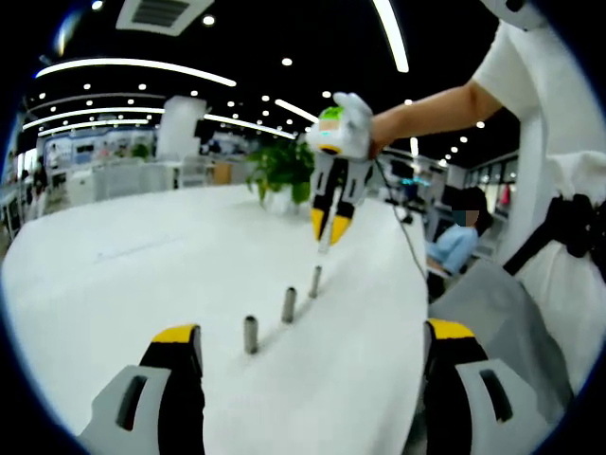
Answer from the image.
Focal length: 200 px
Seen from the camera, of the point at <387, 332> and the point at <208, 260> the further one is the point at <208, 260>.
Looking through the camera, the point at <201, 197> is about 839 mm away.
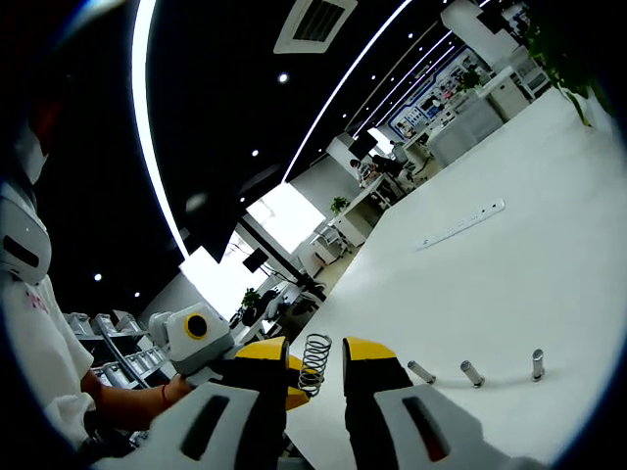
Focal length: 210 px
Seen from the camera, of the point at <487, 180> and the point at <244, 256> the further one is the point at <244, 256>.
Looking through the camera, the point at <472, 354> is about 181 mm away.
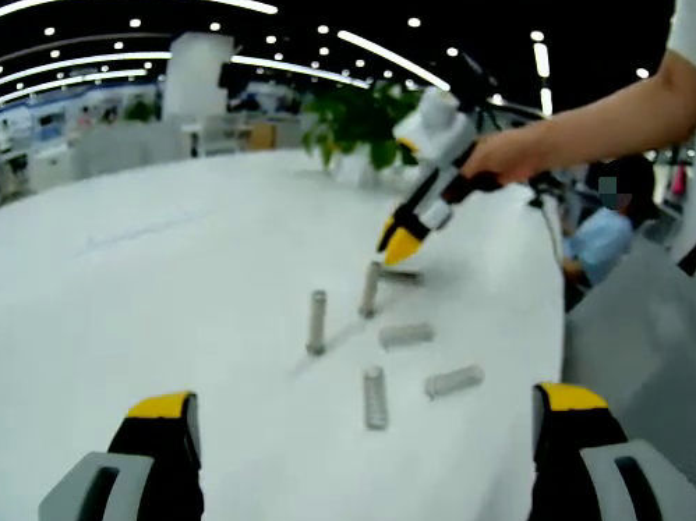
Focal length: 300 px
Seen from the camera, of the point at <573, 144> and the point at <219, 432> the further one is the point at <573, 144>.
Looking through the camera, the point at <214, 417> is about 167 mm away.
